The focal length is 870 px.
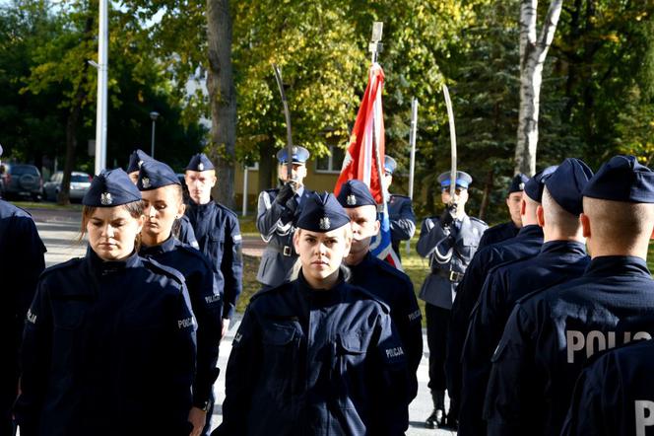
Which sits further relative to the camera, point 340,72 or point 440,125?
point 440,125

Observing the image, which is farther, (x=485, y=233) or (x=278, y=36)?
(x=278, y=36)

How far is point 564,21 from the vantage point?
1396 inches

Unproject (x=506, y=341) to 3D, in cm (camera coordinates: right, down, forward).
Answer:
(67, 46, 326)

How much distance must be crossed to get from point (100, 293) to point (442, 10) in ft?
53.0

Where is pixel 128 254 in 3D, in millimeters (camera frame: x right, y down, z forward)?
(-906, 164, 3994)

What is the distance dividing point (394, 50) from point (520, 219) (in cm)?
2204

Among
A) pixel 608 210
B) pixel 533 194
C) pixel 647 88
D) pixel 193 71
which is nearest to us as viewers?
pixel 608 210

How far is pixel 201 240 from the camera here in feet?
24.7

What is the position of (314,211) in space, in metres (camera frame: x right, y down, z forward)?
(-0.06, -0.03, 4.02)

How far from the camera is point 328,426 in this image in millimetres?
3631

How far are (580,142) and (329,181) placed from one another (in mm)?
20360

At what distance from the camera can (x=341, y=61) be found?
74.9 ft

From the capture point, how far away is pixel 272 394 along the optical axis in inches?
145

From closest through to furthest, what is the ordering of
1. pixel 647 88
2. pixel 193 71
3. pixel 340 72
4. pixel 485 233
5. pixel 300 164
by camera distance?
1. pixel 485 233
2. pixel 300 164
3. pixel 193 71
4. pixel 340 72
5. pixel 647 88

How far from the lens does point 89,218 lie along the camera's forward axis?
4.02 meters

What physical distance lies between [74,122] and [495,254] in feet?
110

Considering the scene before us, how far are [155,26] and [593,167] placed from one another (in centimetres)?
1900

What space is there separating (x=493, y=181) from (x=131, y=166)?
84.3ft

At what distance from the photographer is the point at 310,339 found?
3705 mm

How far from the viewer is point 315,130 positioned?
27094mm

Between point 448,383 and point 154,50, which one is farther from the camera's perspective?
point 154,50

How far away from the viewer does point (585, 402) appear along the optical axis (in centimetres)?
212
